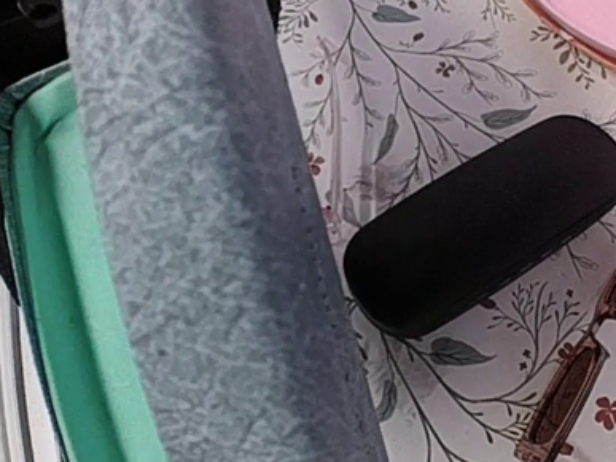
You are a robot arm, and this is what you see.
Question: whats closer to the camera the spot at pixel column 93, row 34 or the spot at pixel column 373, row 370
Answer: the spot at pixel column 93, row 34

Question: whats closer to the camera the spot at pixel column 66, row 131 or the spot at pixel column 467, row 410
Answer: the spot at pixel column 66, row 131

Question: whats closer to the camera the spot at pixel column 374, row 191 or the spot at pixel column 142, row 46
Answer: the spot at pixel column 142, row 46

Question: Need depth of the spot at pixel column 521, row 411 from the camera. Use centimetres.
Answer: 23.8 cm

Question: If you stretched a string from the spot at pixel column 93, row 34 straight to the spot at pixel column 374, row 191, how long would it be? Use centimetres.
Answer: 25.5 cm

